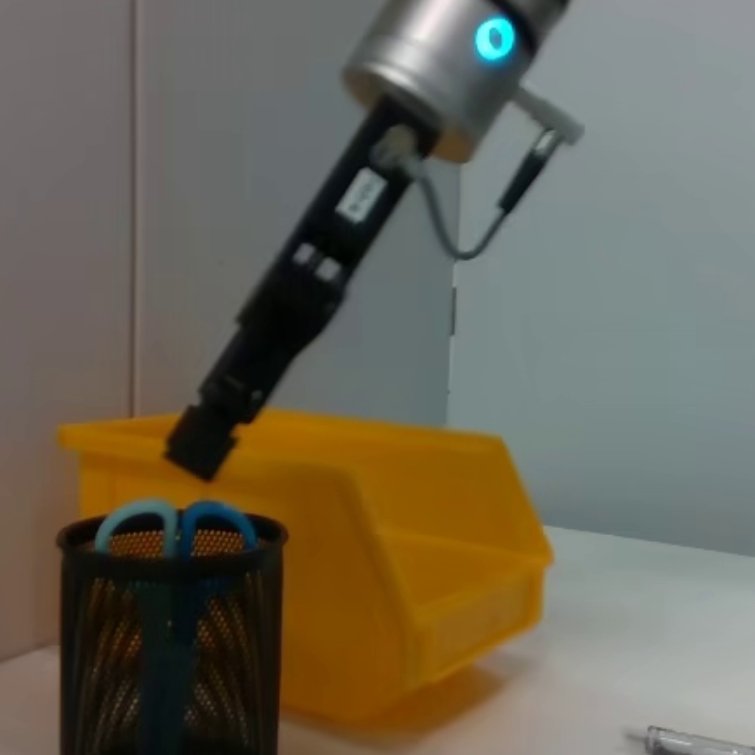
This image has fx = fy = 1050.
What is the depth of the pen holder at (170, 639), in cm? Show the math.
Actual size ≈ 7.6 cm
Edge pixels: (61, 663), (278, 663)
Apparent size = 278 − 61 = 217 px
Distance from the camera = focal length × actual size / apparent size = 1050 × 7.6 / 217 = 36.8 cm
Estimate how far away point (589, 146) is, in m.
0.943
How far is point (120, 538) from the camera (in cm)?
42.6
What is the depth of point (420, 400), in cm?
93.0
